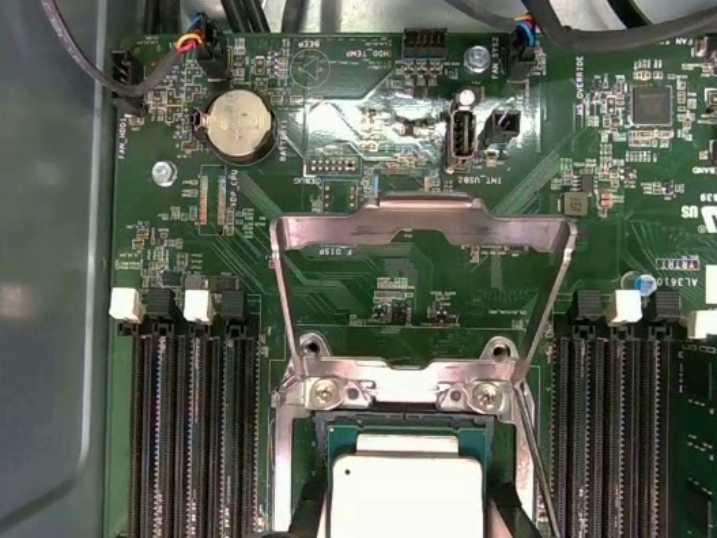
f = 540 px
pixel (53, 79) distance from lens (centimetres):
14.2
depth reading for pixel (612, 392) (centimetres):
15.3
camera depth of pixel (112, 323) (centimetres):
16.1
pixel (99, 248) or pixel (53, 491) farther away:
pixel (99, 248)
